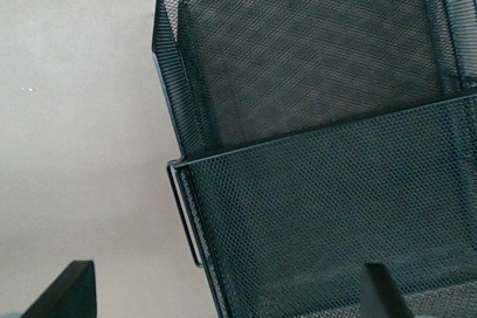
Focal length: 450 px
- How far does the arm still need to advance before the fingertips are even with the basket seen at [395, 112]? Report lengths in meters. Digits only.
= 0.157
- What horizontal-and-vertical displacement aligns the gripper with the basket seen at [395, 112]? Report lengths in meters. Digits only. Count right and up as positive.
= (0.106, 0.039)
